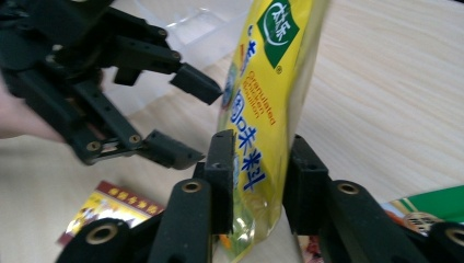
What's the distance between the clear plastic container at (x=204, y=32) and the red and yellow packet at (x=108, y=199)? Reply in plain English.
Looks like 27.6 centimeters.
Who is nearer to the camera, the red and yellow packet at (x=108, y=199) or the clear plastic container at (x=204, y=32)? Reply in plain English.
That would be the red and yellow packet.
